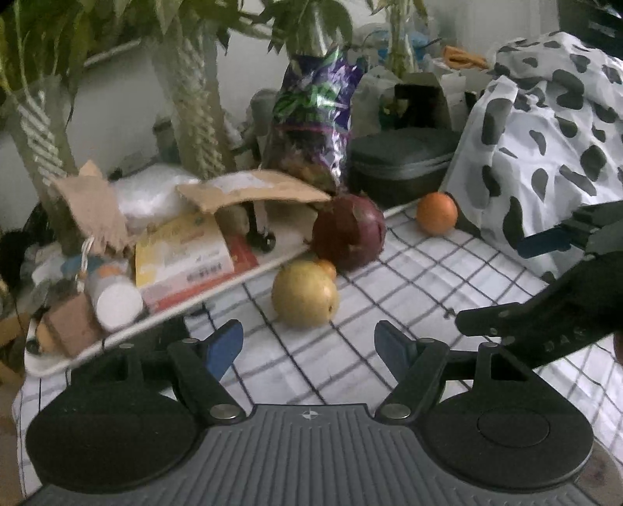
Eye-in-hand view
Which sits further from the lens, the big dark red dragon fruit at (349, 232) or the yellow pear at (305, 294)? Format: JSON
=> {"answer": "big dark red dragon fruit"}
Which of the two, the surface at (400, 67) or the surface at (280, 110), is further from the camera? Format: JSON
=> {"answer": "surface at (400, 67)"}
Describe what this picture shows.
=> A black gripper faces several round fruits on a white checked tablecloth, with a cluttered tray, leafy plants in glass vases and a black-spotted white cloth behind them.
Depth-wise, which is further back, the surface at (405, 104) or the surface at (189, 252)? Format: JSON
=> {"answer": "surface at (405, 104)"}
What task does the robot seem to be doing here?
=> It seems to be reaching toward fruit on a table to pick it up.
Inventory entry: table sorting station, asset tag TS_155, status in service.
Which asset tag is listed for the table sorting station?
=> The asset tag listed is TS_155.
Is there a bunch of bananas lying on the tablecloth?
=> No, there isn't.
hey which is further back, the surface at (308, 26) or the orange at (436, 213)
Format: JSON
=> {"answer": "surface at (308, 26)"}
